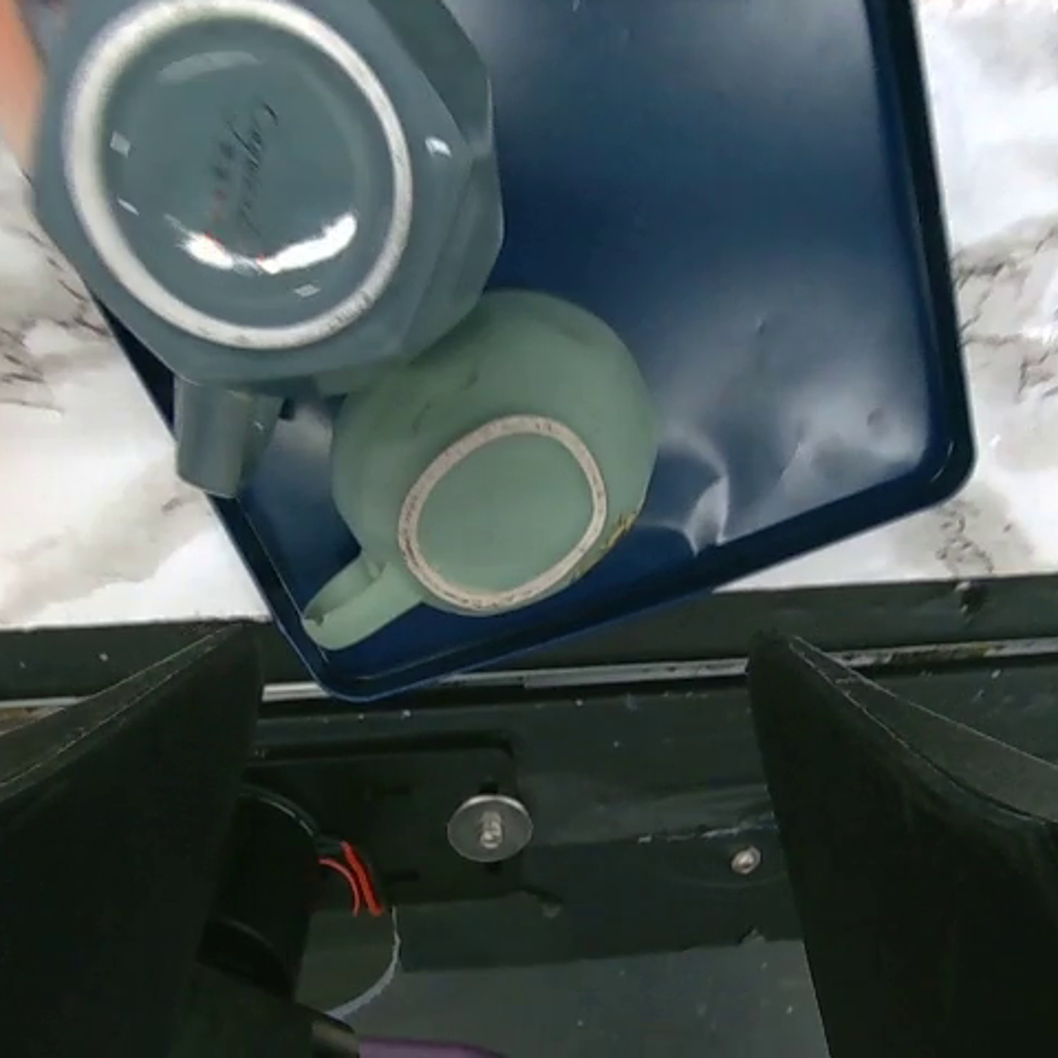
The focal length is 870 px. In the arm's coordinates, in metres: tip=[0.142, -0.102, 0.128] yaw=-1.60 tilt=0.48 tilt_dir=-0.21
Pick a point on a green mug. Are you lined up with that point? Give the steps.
Green mug: pixel (492, 463)
Going straight down, the gripper lands at: (490, 531)
Offset right in the image: about 0.002 m
Offset up in the image: about 0.015 m
Image right, in the arm's axes = (cos(yaw), sin(yaw)) = (cos(-1.60), sin(-1.60)) = (-0.029, -1.000)
Image up, in the arm's axes = (-sin(yaw), cos(yaw)) = (1.000, -0.029)
Move = offset right * image right + offset up * image up = 0.002 * (-0.029, -1.000) + 0.015 * (1.000, -0.029) = (0.015, -0.002) m
Goal = tip + move = (0.142, -0.102) + (0.015, -0.002) = (0.157, -0.104) m
Distance to move = sqrt(0.015^2 + (-0.002)^2) = 0.015 m
Lined up (within 0.02 m)? 0.015 < 0.02, so yes
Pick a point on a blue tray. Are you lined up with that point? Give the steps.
Blue tray: pixel (717, 164)
Going straight down, the gripper lands at: (490, 531)
Offset right in the image: about 0.065 m
Offset up in the image: about 0.078 m
Image right, in the arm's axes = (cos(yaw), sin(yaw)) = (cos(-1.60), sin(-1.60)) = (-0.029, -1.000)
Image up, in the arm's axes = (-sin(yaw), cos(yaw)) = (1.000, -0.029)
Move = offset right * image right + offset up * image up = 0.065 * (-0.029, -1.000) + 0.078 * (1.000, -0.029) = (0.076, -0.067) m
Goal = tip + move = (0.142, -0.102) + (0.076, -0.067) = (0.218, -0.169) m
Distance to move = sqrt(0.076^2 + (-0.067)^2) = 0.101 m
Lined up (within 0.02 m)? 0.101 >= 0.02, so no
